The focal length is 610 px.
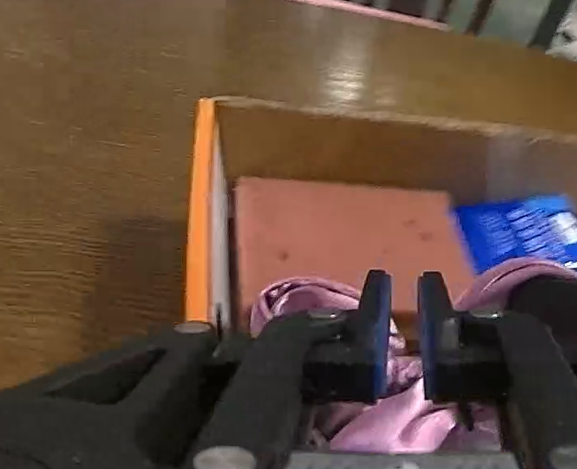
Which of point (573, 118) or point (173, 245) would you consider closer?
point (173, 245)

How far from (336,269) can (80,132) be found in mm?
162

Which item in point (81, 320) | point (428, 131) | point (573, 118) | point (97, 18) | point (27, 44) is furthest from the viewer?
point (573, 118)

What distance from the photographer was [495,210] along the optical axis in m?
0.29

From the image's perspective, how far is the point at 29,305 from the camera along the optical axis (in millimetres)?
237

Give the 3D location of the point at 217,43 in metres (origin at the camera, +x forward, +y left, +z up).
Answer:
(0.400, 0.051, 0.127)

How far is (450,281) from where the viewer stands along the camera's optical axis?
0.25 metres

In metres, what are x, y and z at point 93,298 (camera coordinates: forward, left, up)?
(0.247, 0.082, -0.029)

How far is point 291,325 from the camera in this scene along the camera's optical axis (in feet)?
0.35

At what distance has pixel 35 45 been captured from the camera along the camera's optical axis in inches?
13.94

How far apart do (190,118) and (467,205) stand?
0.525 ft

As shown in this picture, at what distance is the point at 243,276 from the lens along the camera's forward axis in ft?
0.76

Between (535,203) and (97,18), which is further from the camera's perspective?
(97,18)

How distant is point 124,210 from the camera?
28.2 centimetres

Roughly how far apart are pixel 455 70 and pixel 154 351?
0.41 m

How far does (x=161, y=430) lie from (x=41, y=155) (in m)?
0.25

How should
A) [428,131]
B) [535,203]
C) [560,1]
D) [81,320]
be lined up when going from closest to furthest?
[81,320]
[428,131]
[535,203]
[560,1]

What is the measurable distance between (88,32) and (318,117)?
210mm

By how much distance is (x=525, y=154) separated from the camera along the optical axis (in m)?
0.28

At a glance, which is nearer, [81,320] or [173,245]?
[81,320]

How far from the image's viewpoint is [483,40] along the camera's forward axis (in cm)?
49.8

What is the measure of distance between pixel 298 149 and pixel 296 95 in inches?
5.01

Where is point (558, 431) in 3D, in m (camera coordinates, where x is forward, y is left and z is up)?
(0.065, -0.031, -0.025)
